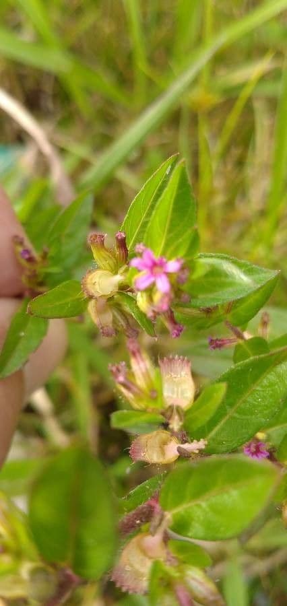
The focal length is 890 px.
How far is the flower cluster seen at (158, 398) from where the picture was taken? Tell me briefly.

Around 13.1 centimeters.

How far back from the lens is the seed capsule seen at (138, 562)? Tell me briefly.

Roughly 12.1 centimeters.

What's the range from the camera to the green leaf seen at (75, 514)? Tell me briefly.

About 9.8 centimeters from the camera.

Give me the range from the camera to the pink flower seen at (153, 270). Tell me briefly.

Approximately 11.7 centimeters.

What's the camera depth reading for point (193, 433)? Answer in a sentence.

It's about 12.9 centimeters away.

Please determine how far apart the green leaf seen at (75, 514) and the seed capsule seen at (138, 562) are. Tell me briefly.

About 2.7 centimeters.

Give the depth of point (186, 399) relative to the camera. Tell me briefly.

Roughly 12.9 centimeters from the viewpoint.

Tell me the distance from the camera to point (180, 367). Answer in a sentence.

It's 13.1 centimeters away.

